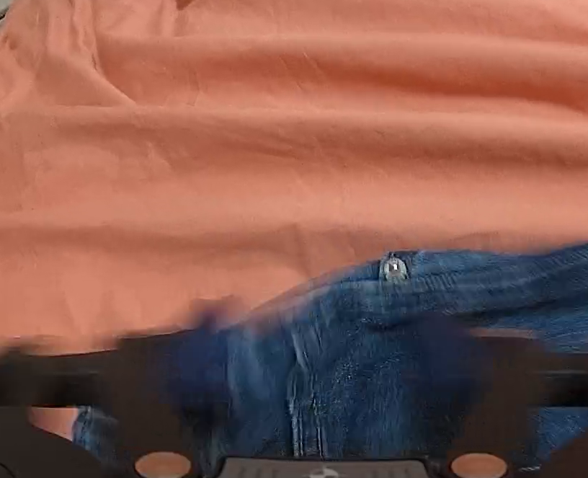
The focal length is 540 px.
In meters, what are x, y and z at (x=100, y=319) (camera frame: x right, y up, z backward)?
(-0.091, -0.039, -0.242)

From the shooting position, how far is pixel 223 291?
0.230 metres

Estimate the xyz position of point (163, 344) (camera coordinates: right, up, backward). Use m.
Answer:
(-0.025, -0.020, -0.100)

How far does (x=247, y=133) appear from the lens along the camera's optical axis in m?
0.261

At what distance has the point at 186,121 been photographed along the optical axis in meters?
0.273

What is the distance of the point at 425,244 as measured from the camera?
0.699 feet

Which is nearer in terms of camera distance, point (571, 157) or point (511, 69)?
point (571, 157)

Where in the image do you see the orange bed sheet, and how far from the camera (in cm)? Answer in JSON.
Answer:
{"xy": [429, 24], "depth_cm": 27.5}

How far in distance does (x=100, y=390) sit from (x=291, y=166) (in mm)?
176

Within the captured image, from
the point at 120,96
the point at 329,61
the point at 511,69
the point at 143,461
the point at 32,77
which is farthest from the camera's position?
the point at 32,77

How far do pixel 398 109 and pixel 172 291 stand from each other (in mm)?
138

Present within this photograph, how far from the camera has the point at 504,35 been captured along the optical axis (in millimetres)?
253

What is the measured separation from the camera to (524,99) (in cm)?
23.2

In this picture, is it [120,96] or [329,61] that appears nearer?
[329,61]

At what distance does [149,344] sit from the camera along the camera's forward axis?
0.324ft

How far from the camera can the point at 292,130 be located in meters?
0.251

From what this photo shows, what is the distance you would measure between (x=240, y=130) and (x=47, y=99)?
7.53 inches

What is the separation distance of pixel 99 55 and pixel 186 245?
221 mm
